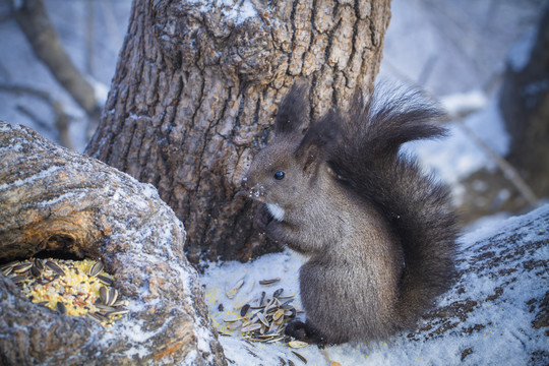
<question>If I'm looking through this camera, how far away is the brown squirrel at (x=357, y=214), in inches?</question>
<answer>16.2 inches</answer>
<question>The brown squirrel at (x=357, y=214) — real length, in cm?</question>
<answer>20.0 centimeters</answer>
